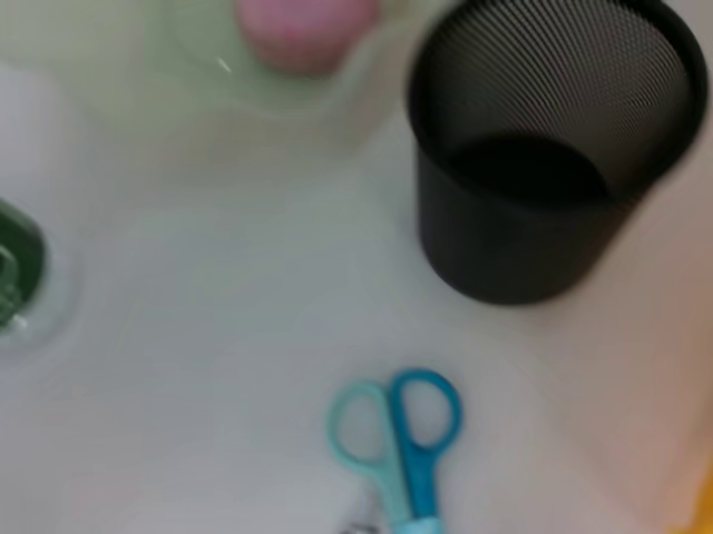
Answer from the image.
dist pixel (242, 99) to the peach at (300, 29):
54 millimeters
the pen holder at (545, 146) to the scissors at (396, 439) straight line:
137 millimeters
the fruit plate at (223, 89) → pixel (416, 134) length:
155 millimeters
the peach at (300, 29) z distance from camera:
277 millimeters
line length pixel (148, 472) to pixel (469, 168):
180 millimeters
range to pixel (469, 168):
289 millimeters
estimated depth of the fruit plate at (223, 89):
320 millimeters
